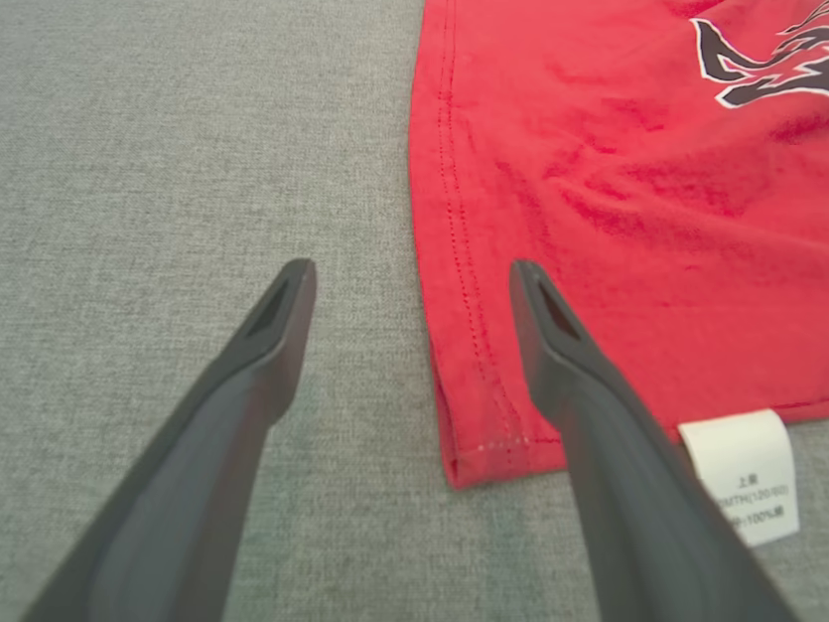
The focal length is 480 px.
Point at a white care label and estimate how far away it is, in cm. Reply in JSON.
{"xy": [740, 444], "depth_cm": 11.8}
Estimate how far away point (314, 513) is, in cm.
11.2
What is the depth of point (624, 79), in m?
0.217
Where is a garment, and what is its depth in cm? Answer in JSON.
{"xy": [691, 138], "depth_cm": 19.1}
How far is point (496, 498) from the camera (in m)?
0.117
